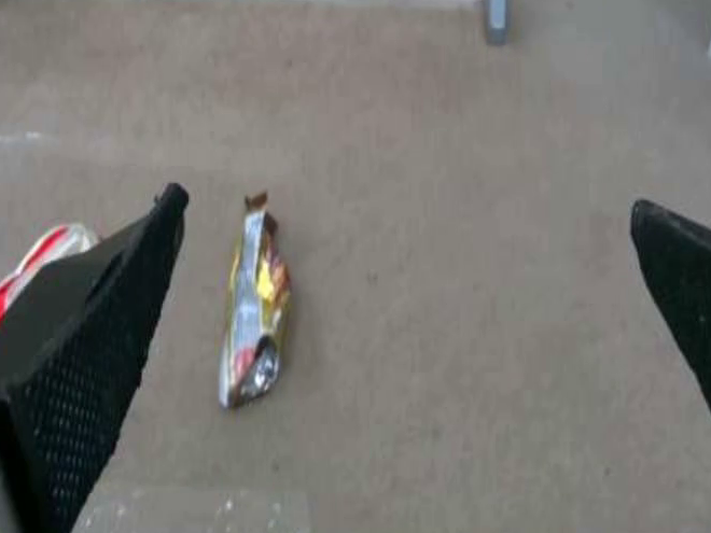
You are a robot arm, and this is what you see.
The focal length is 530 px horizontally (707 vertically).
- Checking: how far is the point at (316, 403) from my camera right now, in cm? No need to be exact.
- approx. 51 centimetres
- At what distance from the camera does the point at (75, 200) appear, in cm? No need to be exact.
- approx. 69 centimetres
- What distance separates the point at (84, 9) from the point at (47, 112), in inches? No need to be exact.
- approx. 12 inches
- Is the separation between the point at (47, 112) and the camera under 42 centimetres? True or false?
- false
